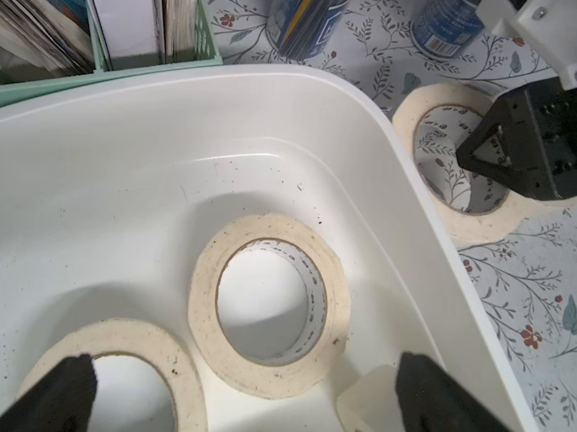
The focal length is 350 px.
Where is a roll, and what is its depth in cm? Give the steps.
Location: (281, 376)
Opposite edges: (188, 306), (349, 306)
Apparent size = 349 - 188 = 161 px
Real size ~ 11.2 cm
Depth = focal length * real size / apparent size = 350 * 11.2 / 161 = 24.3 cm
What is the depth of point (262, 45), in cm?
36.6
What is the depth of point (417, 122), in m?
0.305
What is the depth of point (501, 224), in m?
0.275
